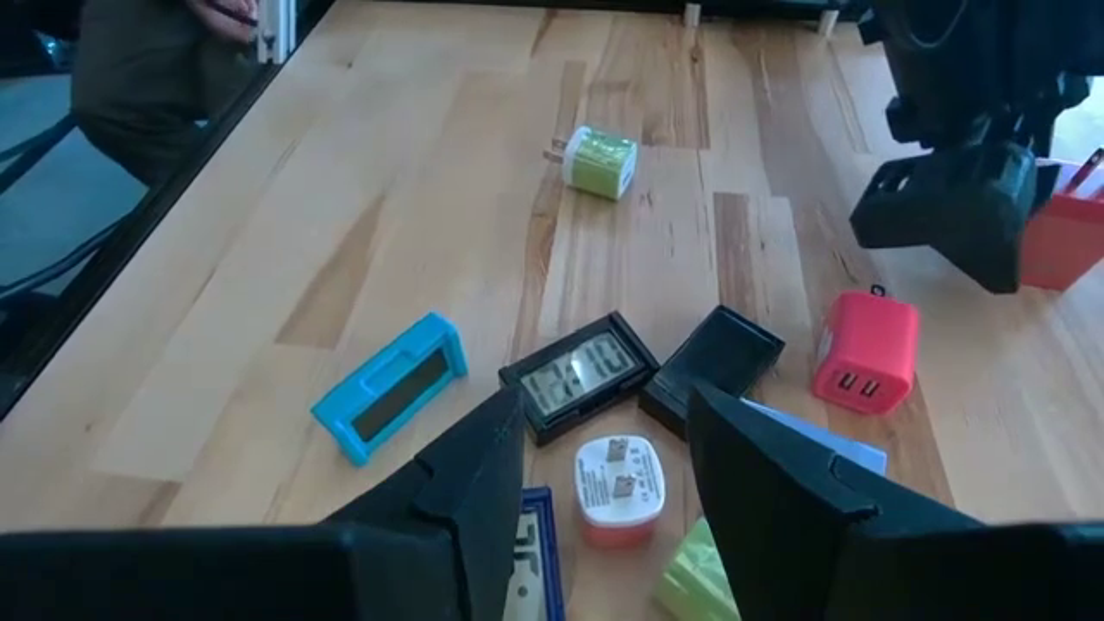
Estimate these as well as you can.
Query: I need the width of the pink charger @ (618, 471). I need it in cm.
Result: Somewhere near 3.0 centimeters.
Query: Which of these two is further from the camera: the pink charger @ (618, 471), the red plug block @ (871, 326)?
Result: The red plug block is further.
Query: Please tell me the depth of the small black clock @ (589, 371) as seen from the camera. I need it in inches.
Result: Depth: 9.7 inches.
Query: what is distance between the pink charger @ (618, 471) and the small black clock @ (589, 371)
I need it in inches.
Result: Just about 2.4 inches.
